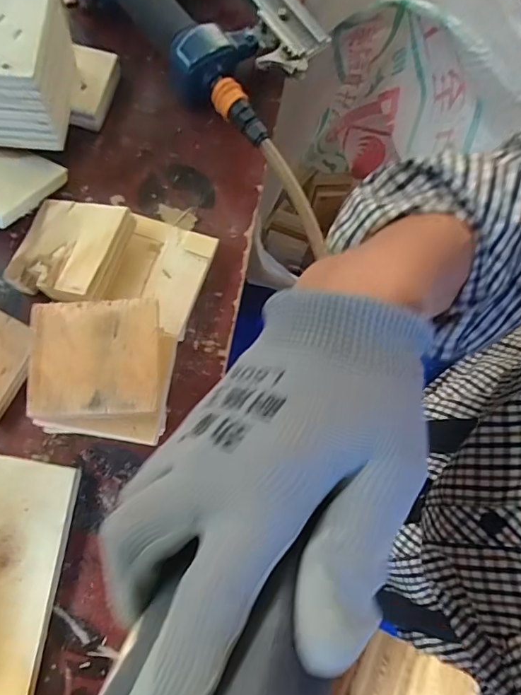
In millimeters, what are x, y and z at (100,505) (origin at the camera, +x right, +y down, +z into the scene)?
(-131, 130, 348)

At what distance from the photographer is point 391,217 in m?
0.260

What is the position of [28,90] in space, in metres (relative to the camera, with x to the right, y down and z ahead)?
(-0.177, -0.188, 0.357)

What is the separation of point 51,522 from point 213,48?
1.400ft

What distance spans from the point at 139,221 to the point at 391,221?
22.2 centimetres

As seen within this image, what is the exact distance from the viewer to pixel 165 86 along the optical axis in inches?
18.67

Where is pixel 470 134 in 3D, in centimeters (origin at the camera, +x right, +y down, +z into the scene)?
(21.6, -21.8, 55.3)

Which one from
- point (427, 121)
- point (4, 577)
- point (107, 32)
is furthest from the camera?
point (427, 121)

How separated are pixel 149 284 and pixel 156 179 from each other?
4.57 inches

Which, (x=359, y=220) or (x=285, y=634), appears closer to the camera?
(x=285, y=634)

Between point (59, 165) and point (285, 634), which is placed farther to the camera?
point (59, 165)

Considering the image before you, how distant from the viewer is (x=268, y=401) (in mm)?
163

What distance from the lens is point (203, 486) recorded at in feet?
0.505

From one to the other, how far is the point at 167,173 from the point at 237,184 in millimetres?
66

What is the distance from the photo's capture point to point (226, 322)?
40.7 centimetres

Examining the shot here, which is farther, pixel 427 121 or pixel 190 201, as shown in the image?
pixel 427 121

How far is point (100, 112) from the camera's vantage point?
1.420 ft

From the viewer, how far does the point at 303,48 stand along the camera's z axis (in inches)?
18.00

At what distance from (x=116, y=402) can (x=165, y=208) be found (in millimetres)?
206

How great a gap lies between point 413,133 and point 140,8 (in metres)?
0.342

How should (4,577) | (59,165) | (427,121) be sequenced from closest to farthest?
1. (4,577)
2. (59,165)
3. (427,121)

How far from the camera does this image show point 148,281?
1.277ft

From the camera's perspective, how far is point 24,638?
0.297 meters
